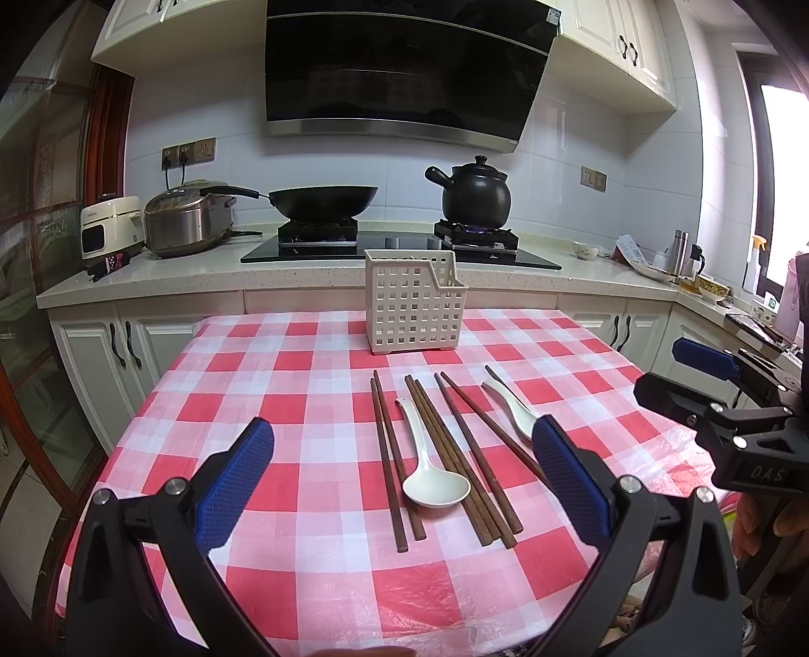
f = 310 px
Question: Width across the perforated cream plastic basket, please.
Answer: 14.9 cm

Question: Which is farther from the spot the photo was taken from, the perforated cream plastic basket or the black pot near column 476, row 197?
Answer: the black pot

Question: Compute the depth of the wok in camera coordinates.
Answer: 72.5 cm

